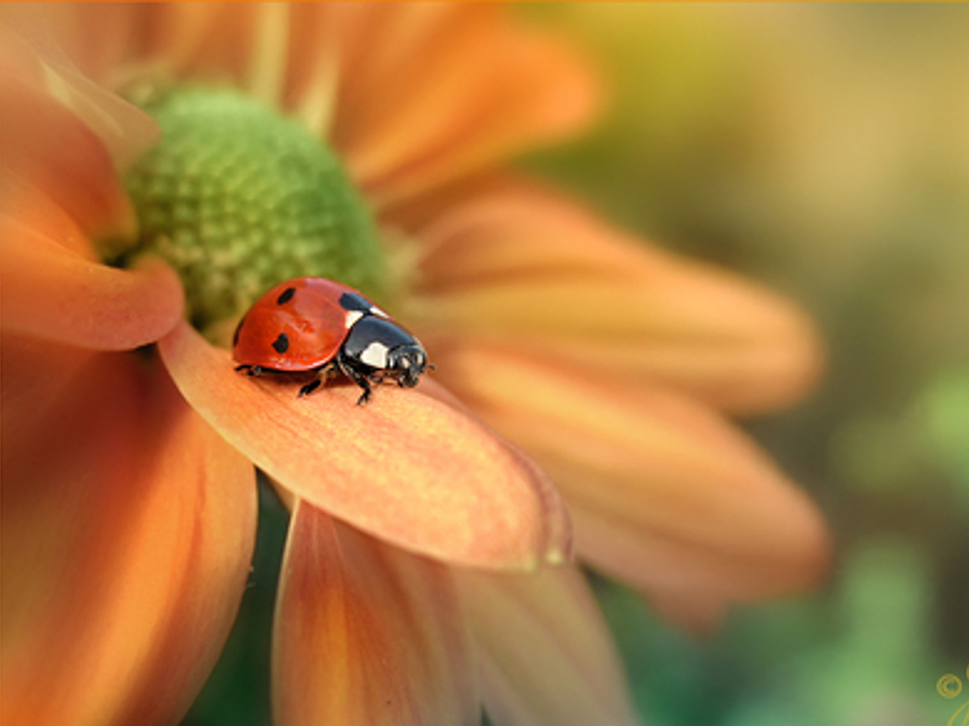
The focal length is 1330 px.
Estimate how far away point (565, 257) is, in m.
0.060
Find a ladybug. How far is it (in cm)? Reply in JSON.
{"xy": [326, 336], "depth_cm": 4.5}
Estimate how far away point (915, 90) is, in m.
0.062
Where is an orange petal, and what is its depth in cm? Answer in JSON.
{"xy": [607, 304], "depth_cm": 6.0}
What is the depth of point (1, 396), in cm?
4.3
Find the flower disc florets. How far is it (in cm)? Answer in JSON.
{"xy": [247, 205], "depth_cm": 5.0}
